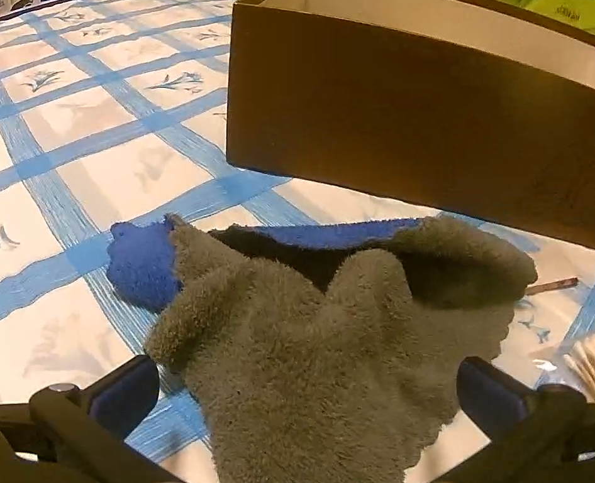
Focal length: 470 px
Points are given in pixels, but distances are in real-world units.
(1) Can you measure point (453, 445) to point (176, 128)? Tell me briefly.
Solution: About 30.4 centimetres, straight-line.
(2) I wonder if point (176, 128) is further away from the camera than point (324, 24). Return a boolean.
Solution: True
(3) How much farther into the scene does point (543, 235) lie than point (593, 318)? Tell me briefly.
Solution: Around 5.7 centimetres deeper.
